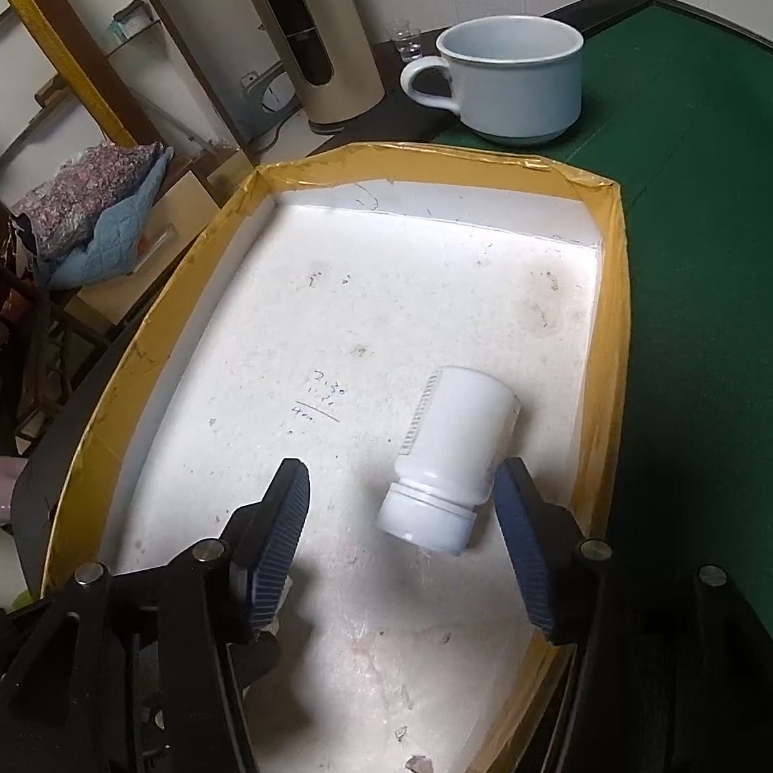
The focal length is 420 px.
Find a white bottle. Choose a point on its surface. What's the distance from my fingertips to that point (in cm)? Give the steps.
Where the fingertips would meet: at (399, 482), depth: about 12.9 cm
White bottle: at (460, 432), depth: about 12.6 cm
Ahead = object depth - fingertip depth = 12.6 - 12.9 = -0.3 cm
Right of the fingertips: about 1.8 cm
Down from the fingertips: about -1.6 cm
Distance = sqrt(ahead^2 + right^2 + down^2) = sqrt((-0.3)^2 + 1.8^2 + (-1.6)^2) = 2.4 cm
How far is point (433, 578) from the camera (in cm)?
13.2
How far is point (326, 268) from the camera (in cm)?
19.6
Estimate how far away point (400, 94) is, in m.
0.267
